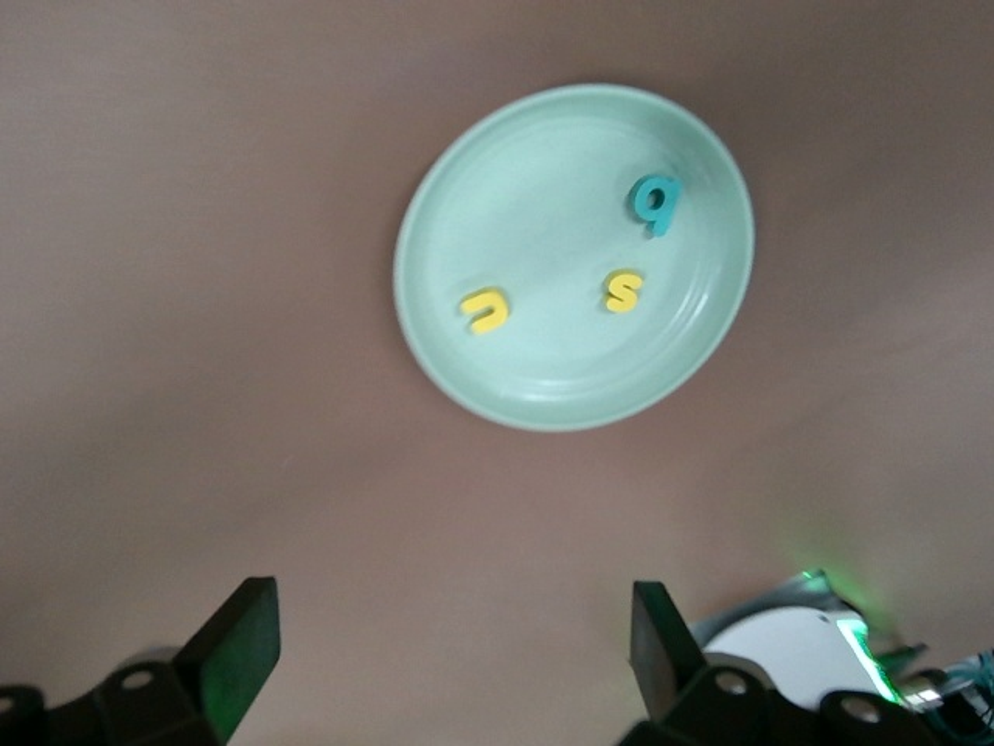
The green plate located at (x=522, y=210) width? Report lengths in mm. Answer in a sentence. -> My estimate is 197 millimetres.
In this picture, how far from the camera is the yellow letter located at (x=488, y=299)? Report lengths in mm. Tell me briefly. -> About 346 millimetres from the camera.
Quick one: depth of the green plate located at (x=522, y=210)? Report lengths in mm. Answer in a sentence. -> It's roughly 326 millimetres from the lens.
